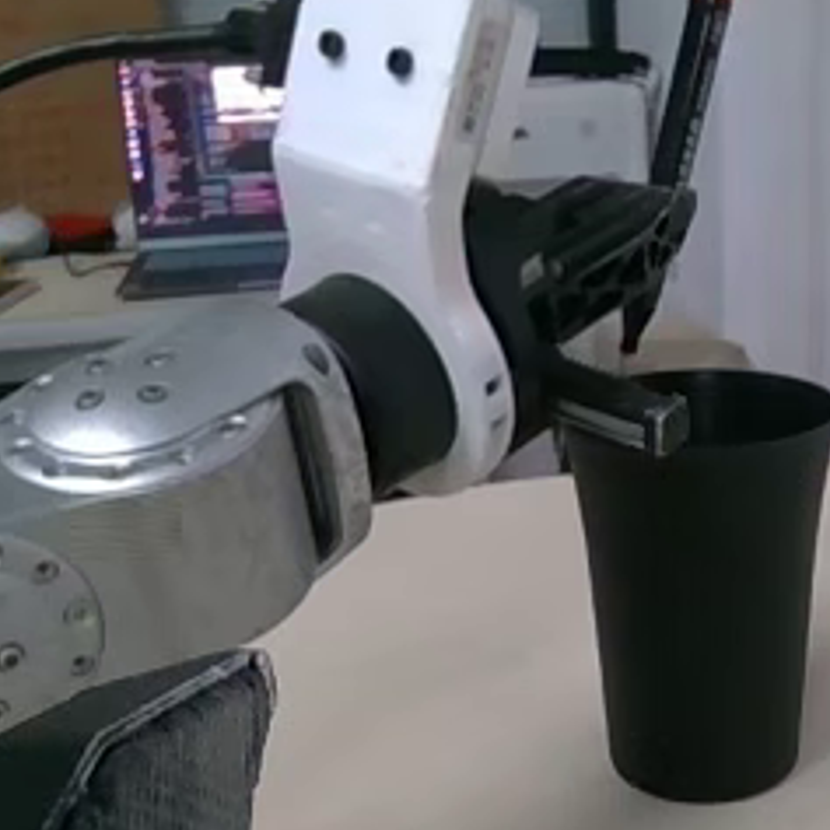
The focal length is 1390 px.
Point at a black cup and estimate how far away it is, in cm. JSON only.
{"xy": [705, 586], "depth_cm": 37.4}
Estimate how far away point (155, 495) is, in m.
0.24
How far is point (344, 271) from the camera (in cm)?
29.1
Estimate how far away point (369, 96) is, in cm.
27.0
